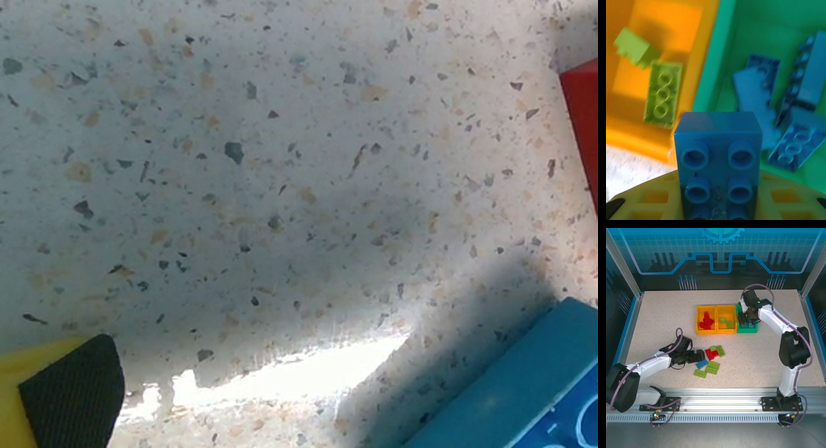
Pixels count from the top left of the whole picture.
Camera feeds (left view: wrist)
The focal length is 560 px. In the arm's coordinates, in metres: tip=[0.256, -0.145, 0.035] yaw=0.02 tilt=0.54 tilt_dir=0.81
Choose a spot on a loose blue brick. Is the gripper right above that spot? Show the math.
Loose blue brick: at (521, 432)
Going straight down, the gripper lands at: (339, 317)
Gap right in the picture ≈ 0.030 m
Gap up in the picture ≈ -0.019 m
Picture right, in the arm's axes = (cos(yaw), sin(yaw)) = (cos(0.02), sin(0.02)) = (1.000, 0.020)
Picture up, in the arm's axes = (-sin(yaw), cos(yaw)) = (-0.020, 1.000)
Move = gap right × picture right + gap up × picture up = 0.030 × (1.000, 0.020) + (-0.019) × (-0.020, 1.000) = (0.030, -0.018) m
New position = tip + move = (0.256, -0.145) + (0.030, -0.018) = (0.286, -0.163) m
Distance to move = √(0.030² + (-0.018)²) = 0.035 m
Lined up (within 0.02 m)? 0.035 ≥ 0.02, so no
